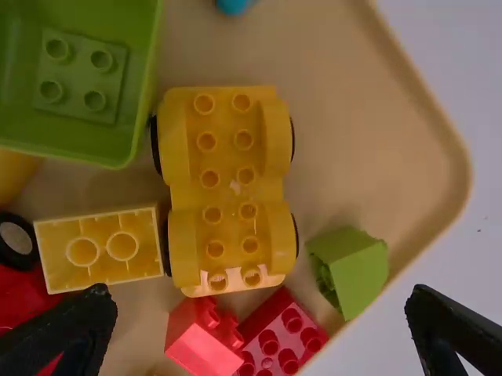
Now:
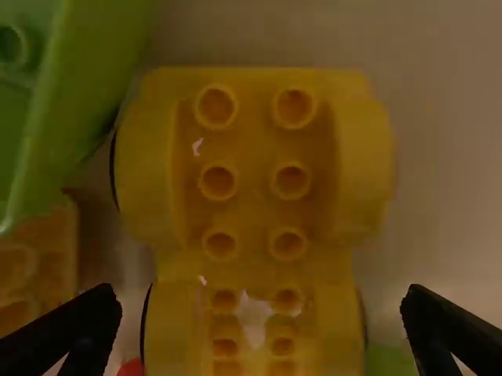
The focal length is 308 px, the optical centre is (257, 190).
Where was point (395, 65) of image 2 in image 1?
[287, 72]
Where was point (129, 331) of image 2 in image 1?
[171, 287]
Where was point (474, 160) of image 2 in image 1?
[347, 112]
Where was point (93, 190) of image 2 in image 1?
[131, 187]
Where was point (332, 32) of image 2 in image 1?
[248, 63]
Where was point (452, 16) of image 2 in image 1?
[306, 43]
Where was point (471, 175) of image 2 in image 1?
[350, 121]
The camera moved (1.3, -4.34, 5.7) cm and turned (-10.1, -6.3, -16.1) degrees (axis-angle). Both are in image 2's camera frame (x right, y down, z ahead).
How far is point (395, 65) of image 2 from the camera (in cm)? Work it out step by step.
Same point in image 1: (287, 72)
Lens distortion: small
Without the rotation = (287, 72) rotated by (10.1, 6.3, 16.1) degrees = (369, 21)
Disparity in y = 21 - 65 = -44 px
Pixels from centre = 21 - 190 = -169 px
Depth = (focal length · move down - pixels from centre · move ahead) / disparity = (308 · (-4.34) - (-169) · 5.7) / (-44) = (-1336.72 - (-963.3)) / (-44) = -373.42 / (-44) = 8.5 cm
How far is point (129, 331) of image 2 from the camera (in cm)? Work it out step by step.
Same point in image 1: (171, 287)
Lens distortion: small
Without the rotation = (171, 287) rotated by (10.1, 6.3, 16.1) degrees = (194, 208)
Disparity in y = 208 - 331 = -123 px
Pixels from centre = 208 - 190 = 18 px
Depth = (focal length · move down - pixels from centre · move ahead) / disparity = (308 · (-4.34) - 18 · 5.7) / (-123) = (-1336.72 - 102.6) / (-123) = -1439.32 / (-123) = 11.7 cm
